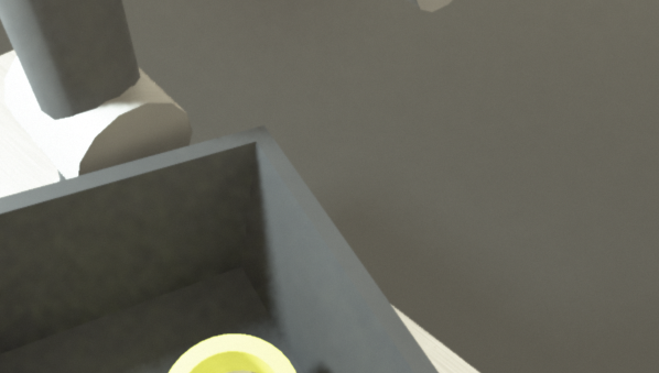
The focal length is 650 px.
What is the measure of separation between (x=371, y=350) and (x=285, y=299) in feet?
0.425

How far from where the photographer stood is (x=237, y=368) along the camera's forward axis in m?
0.503

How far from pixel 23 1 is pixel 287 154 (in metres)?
1.418

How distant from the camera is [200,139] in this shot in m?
1.780

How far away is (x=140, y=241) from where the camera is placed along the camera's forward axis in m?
0.511

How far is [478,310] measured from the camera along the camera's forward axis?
1.555 meters

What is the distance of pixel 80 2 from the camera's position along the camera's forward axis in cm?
39.3

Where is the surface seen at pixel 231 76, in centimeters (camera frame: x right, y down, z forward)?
(-29.6, -33.3, 198.1)

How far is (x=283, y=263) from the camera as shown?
1.713 feet

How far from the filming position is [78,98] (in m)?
0.446

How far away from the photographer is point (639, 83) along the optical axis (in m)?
2.314

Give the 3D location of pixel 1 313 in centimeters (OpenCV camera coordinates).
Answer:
(-25.1, 9.7, 48.4)

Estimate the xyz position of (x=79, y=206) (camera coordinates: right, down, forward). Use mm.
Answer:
(-175, 14, 448)

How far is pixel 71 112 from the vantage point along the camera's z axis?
455mm
